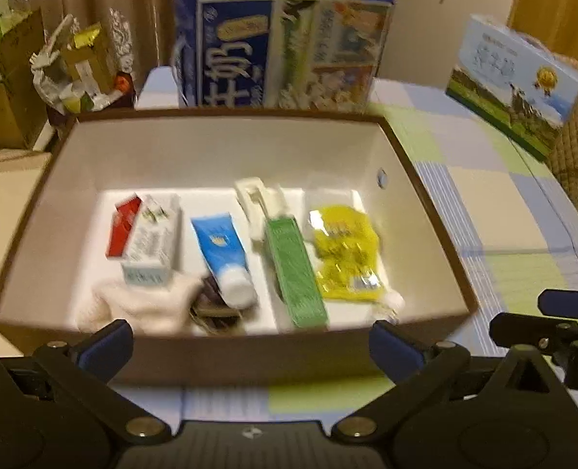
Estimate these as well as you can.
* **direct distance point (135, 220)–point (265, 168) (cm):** 15.3
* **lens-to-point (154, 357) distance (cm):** 22.0
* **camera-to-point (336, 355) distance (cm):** 24.1
